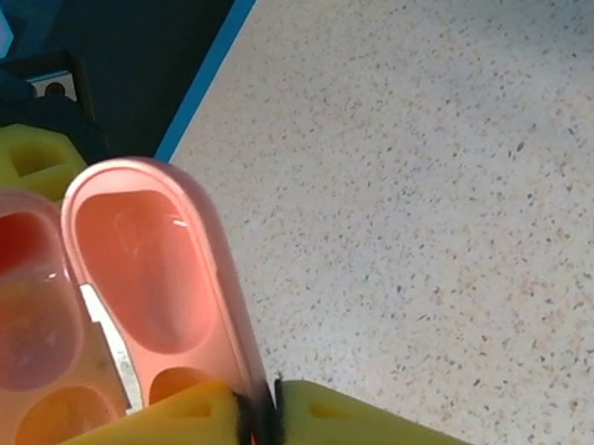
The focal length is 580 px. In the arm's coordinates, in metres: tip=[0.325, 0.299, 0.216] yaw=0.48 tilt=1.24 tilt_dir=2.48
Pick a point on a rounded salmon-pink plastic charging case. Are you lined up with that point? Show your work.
Rounded salmon-pink plastic charging case: pixel (141, 238)
Going straight down, the gripper lands at: (261, 408)
Offset right in the image ≈ 0.002 m
Offset up in the image ≈ 0.021 m
Image right, in the arm's axes = (cos(yaw), sin(yaw)) = (cos(0.48), sin(0.48)) = (0.887, 0.462)
Image up, in the arm's axes = (-sin(yaw), cos(yaw)) = (-0.462, 0.887)
Move = offset right · image right + offset up · image up = 0.002 · (0.887, 0.462) + 0.021 · (-0.462, 0.887) = (-0.008, 0.020) m
Target = tip + move = (0.325, 0.299) + (-0.008, 0.020) = (0.317, 0.319) m
Length of the move = √((-0.008)² + 0.020²) = 0.022 m
Lined up (within 0.02 m)? 0.022 ≥ 0.02, so no
